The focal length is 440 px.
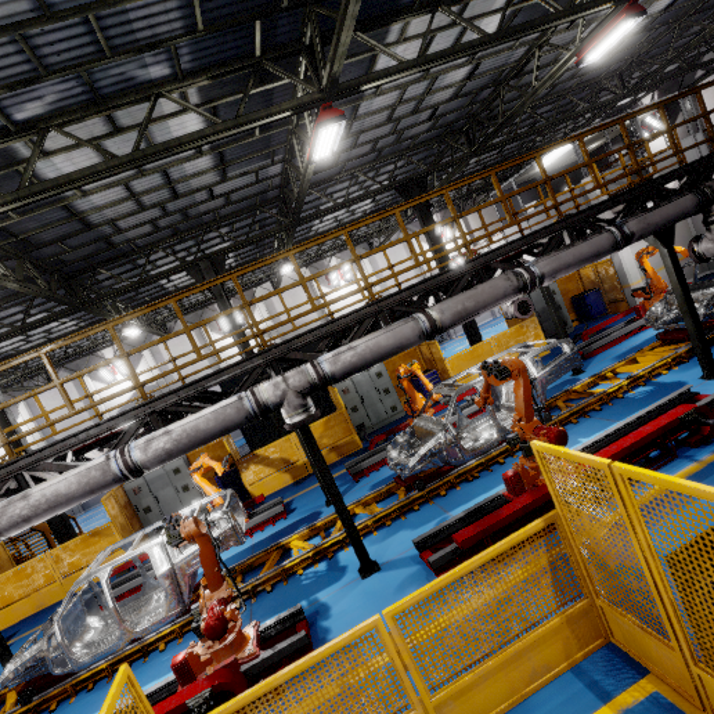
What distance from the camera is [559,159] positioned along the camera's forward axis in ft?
70.9

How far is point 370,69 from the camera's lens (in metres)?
10.5

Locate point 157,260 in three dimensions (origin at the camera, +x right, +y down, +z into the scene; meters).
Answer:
(-7.51, -3.57, 16.67)

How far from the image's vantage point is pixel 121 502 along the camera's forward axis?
14.5m

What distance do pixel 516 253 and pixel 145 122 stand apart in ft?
24.7

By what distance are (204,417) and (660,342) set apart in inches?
463

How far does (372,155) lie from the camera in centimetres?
1617

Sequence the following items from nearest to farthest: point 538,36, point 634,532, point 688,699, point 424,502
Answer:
point 634,532, point 688,699, point 424,502, point 538,36

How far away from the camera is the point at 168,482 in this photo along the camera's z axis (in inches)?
588

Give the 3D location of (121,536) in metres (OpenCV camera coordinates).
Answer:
(-7.31, 5.57, 13.42)

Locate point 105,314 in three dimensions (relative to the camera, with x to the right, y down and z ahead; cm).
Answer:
(-936, -154, 1645)

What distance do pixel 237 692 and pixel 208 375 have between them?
4291 millimetres

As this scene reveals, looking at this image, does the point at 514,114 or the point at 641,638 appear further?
the point at 514,114

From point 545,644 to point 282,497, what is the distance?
1022cm

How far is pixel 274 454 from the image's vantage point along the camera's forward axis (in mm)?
14504

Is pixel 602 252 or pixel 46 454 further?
pixel 602 252

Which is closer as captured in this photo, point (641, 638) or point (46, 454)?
point (641, 638)

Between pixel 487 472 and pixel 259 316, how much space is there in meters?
23.8

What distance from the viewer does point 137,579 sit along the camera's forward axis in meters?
10.8

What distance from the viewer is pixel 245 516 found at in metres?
9.53

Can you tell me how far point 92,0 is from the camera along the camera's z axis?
5.92 metres

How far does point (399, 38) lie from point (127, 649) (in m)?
13.3

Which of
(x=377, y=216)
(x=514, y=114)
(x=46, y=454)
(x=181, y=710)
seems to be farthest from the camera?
(x=514, y=114)
